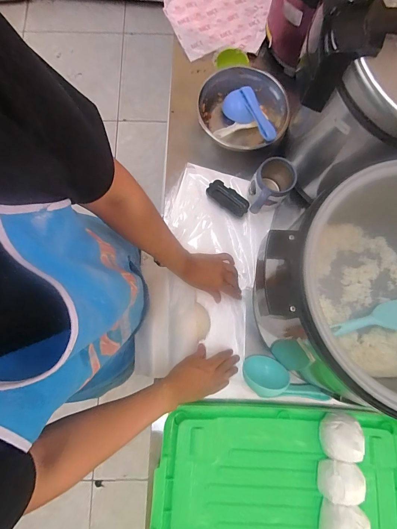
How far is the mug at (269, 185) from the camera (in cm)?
69.8
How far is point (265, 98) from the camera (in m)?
0.724
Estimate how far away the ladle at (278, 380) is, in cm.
62.5
